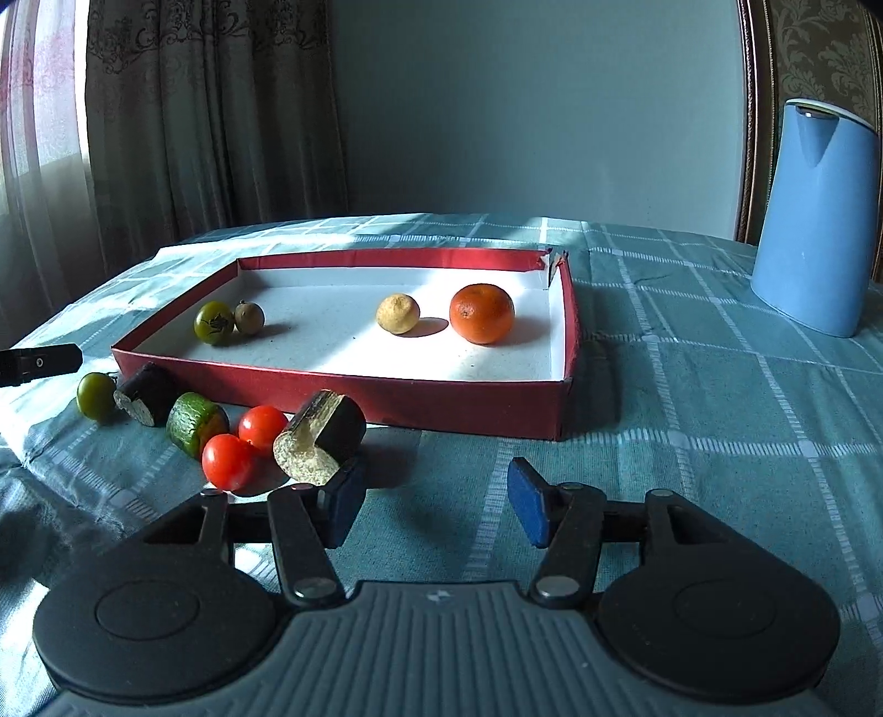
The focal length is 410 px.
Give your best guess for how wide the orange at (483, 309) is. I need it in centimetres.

4.2 cm

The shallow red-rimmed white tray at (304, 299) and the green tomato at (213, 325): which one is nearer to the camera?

the green tomato

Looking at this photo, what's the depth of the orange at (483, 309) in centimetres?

26.0 cm

